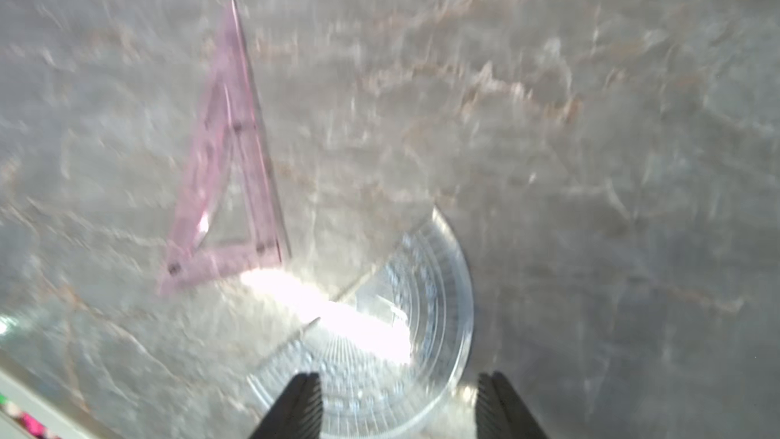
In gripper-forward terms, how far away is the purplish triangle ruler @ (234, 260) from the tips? About 0.072 meters
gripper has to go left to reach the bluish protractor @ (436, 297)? No
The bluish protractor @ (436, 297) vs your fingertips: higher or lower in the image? Higher
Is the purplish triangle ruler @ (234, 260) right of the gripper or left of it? Left
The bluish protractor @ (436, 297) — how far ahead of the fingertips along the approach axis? About 0.051 meters
